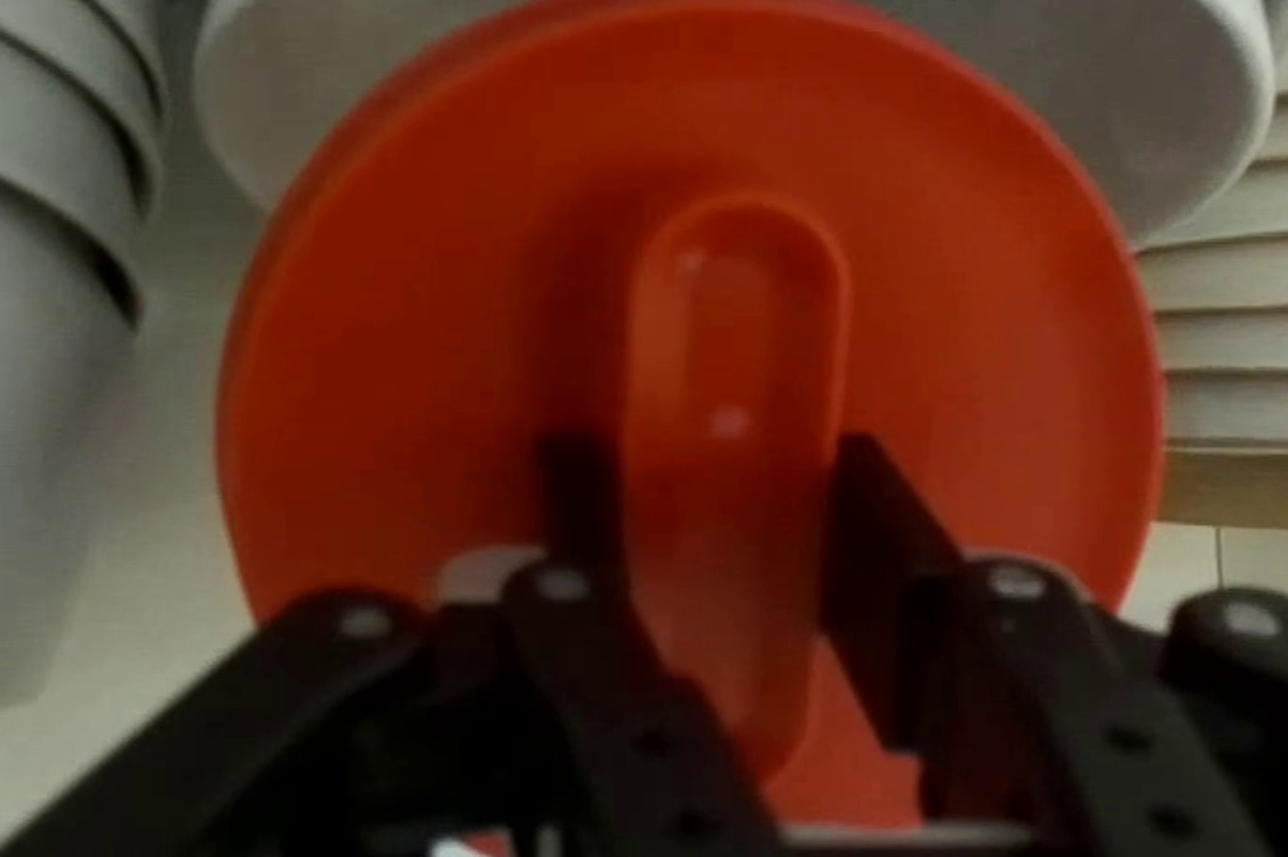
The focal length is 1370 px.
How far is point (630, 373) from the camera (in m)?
0.157
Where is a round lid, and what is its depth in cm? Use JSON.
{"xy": [683, 228], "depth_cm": 15.3}
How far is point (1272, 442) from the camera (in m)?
0.274
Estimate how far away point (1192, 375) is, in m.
0.285
